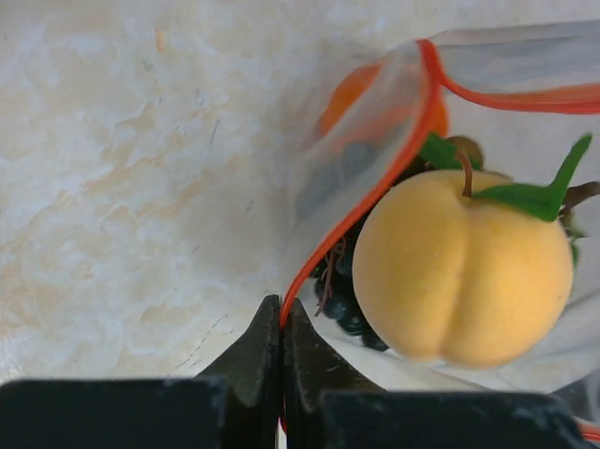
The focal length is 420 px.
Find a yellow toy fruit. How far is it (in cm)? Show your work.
Pixel: (463, 280)
Endpoints: (414, 359), (498, 203)
Apparent span = √((498 − 414)² + (359 − 203)²) = 177 px
Actual span ≈ 7.0 cm
Distance = focal length × actual span ÷ apparent span = 420 × 7.0 ÷ 177 = 16.6 cm
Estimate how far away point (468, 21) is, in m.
0.332
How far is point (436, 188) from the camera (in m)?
0.171
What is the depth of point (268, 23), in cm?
29.1
